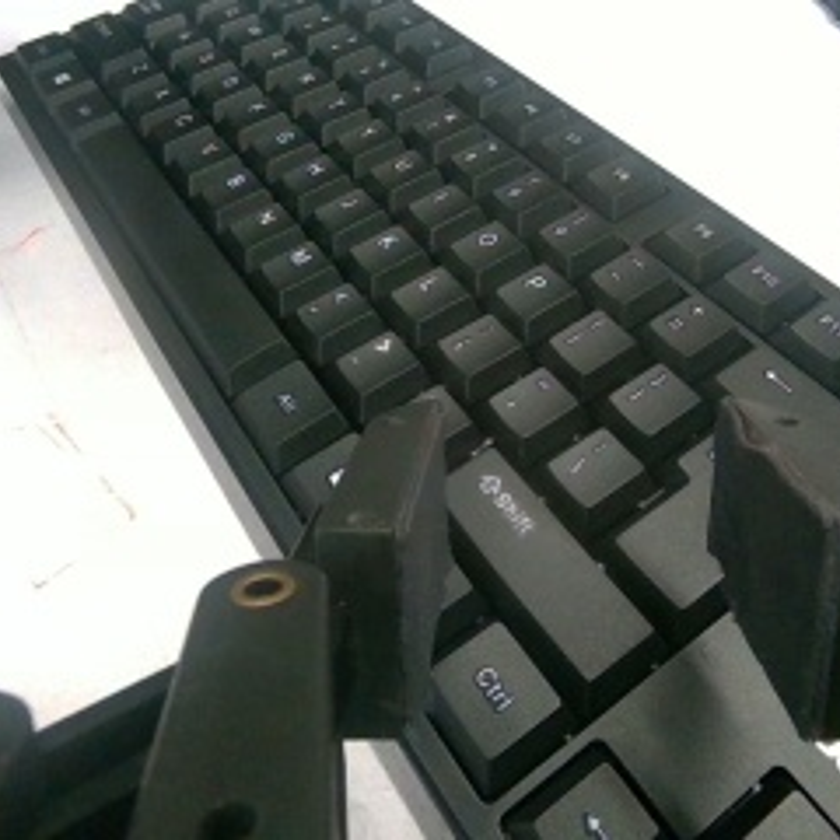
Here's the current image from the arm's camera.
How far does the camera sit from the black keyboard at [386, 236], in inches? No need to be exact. Roughly 7in from the viewpoint.
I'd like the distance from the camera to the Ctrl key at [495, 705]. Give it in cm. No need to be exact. The camera is 12cm from the Ctrl key at [495, 705].
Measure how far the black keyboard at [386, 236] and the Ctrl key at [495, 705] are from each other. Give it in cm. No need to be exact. Straight line: 11cm.
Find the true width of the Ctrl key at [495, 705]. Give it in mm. 17mm
